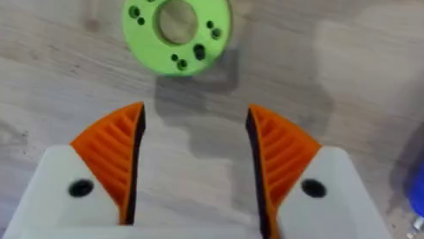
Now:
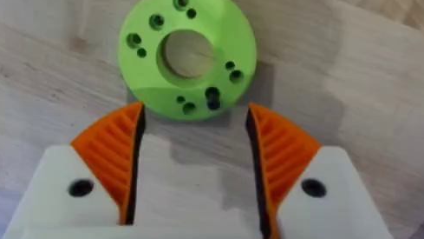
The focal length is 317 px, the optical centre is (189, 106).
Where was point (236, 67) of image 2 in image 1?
[215, 25]
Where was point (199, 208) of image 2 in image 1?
[200, 163]
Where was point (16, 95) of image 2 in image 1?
[43, 74]
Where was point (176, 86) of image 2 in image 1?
[169, 46]
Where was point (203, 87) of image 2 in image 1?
[191, 44]
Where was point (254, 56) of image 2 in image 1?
[228, 16]
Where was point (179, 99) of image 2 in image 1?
[173, 57]
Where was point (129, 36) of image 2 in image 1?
[131, 8]
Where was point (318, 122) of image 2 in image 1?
[290, 72]
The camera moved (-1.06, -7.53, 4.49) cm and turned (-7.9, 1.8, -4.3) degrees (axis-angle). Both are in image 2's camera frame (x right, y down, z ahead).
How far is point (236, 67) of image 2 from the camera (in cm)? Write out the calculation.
Match in image 1: (215, 25)
Lens distortion: small
With the camera's turn undone = (215, 25) rotated by (7.9, -1.8, 4.3) degrees = (214, -21)
Parallax in y = -21 − 67 = -88 px
Pixels from centre = -21 − 106 = -127 px
Depth = (focal length × move down − pixels from centre × move ahead) ÷ parallax = (317 × (-7.53) − (-127) × 4.49) ÷ (-88) = (-2387.01 − (-570.23)) ÷ (-88) = -1816.78 ÷ (-88) = 20.6 cm
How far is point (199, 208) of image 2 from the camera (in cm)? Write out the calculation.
Match in image 1: (200, 163)
Lens distortion: small
With the camera's turn undone = (200, 163) rotated by (7.9, -1.8, 4.3) degrees = (187, 119)
Parallax in y = 119 − 208 = -89 px
Pixels from centre = 119 − 106 = 13 px
Depth = (focal length × move down − pixels from centre × move ahead) ÷ parallax = (317 × (-7.53) − 13 × 4.49) ÷ (-89) = (-2387.01 − 58.37) ÷ (-89) = -2445.38 ÷ (-89) = 27.5 cm
